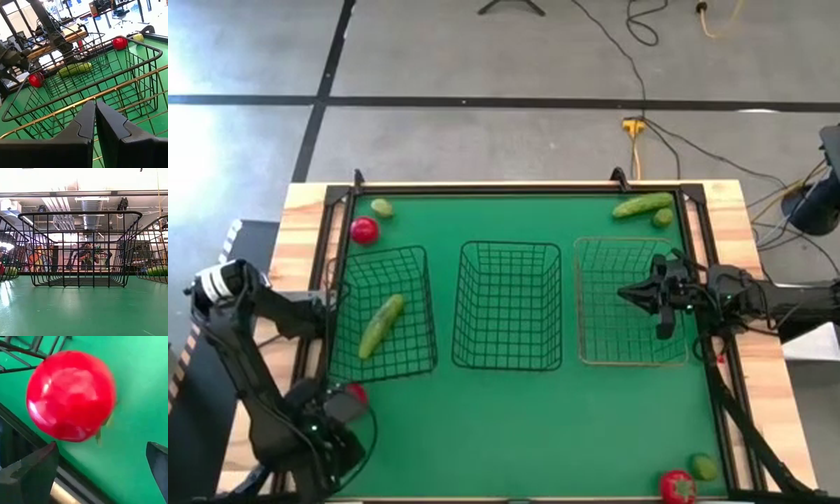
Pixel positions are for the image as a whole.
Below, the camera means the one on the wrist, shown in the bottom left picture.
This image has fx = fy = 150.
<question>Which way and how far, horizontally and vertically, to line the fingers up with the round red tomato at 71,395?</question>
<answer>left 0.9 in, up 1.4 in</answer>
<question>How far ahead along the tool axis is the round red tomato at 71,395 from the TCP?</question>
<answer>0.4 in</answer>
